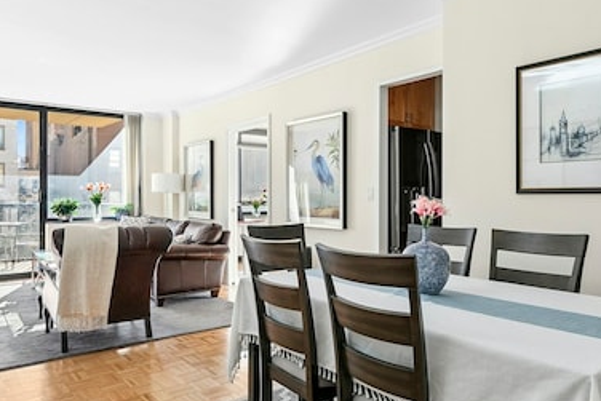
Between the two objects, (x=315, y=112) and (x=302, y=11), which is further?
(x=315, y=112)

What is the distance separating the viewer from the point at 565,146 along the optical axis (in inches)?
104

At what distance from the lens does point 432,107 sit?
17.2 ft

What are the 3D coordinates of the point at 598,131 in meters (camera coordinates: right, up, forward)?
(1.50, 0.35, 2.53)

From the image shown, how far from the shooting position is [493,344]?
1.33m

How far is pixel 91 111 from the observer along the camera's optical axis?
7005 millimetres

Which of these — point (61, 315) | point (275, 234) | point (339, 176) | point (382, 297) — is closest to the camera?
point (382, 297)

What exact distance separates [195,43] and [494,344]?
3618mm

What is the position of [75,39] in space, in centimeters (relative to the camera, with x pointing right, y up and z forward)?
(-187, 134, 394)

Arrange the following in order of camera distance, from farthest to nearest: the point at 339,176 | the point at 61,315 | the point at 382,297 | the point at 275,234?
the point at 339,176
the point at 61,315
the point at 275,234
the point at 382,297

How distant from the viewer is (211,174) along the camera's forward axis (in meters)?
6.50

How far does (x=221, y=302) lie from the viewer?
5.03 meters

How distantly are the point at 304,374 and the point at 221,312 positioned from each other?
2827 millimetres

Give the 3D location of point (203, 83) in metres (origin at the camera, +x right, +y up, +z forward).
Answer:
(-1.14, 1.36, 5.63)

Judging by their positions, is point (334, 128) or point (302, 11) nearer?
point (302, 11)

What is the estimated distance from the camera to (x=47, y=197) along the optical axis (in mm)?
6644

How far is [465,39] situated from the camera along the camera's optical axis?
123 inches

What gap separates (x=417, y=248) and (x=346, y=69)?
2.87 metres

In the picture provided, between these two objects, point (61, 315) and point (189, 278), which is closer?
point (61, 315)

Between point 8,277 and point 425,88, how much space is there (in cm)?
580

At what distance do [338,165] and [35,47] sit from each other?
2853mm

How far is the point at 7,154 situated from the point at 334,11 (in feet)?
17.1

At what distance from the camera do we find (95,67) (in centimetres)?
484
